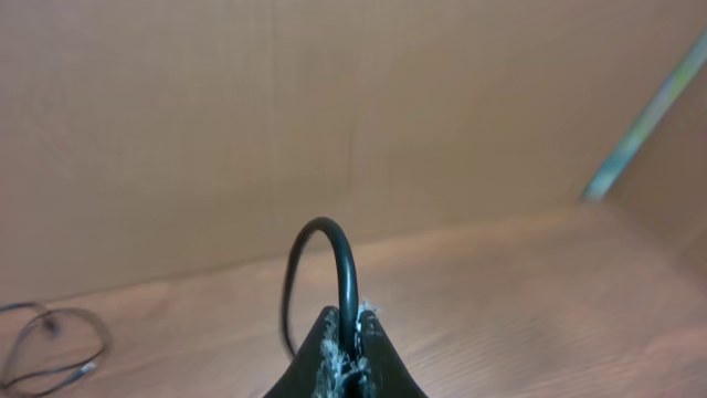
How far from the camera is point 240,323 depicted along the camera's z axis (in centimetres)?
65.7

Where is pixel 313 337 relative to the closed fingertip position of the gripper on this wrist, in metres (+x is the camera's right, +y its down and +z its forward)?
(-0.008, -0.005, -0.020)

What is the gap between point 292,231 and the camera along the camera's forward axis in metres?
0.734

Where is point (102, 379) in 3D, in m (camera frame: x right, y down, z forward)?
(-0.405, 0.289, 0.569)

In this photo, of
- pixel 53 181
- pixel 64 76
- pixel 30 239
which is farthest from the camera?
pixel 30 239

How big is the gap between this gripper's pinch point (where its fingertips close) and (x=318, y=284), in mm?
652

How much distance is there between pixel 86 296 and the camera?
0.671 meters

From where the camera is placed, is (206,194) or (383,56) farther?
(206,194)

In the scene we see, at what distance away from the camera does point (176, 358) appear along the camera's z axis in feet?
1.974

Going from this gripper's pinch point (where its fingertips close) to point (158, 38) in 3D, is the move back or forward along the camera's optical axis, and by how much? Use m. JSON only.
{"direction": "forward", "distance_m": 0.332}

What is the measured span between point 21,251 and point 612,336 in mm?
1061

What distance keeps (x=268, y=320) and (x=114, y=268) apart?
0.986 feet

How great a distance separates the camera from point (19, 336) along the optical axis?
0.610m

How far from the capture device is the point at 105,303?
26.17 inches

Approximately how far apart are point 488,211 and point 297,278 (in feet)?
1.640

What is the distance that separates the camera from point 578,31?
604 mm

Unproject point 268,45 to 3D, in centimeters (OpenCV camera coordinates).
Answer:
(-11.3, -20.3, 47.2)

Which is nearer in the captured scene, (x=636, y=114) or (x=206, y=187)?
(x=206, y=187)

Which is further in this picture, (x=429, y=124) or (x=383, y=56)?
(x=429, y=124)

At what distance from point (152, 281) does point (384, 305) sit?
18.13 inches

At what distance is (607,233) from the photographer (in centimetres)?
89.5

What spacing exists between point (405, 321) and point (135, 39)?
0.612 metres

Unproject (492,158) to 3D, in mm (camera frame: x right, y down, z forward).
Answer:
(294, -88, 767)

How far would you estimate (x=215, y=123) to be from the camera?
20.69 inches

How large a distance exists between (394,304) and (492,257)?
267 mm

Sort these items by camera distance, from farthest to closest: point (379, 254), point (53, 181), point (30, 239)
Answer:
point (379, 254) → point (30, 239) → point (53, 181)

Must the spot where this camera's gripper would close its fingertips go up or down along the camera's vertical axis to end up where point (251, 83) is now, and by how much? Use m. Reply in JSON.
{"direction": "up", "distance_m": 0.196}
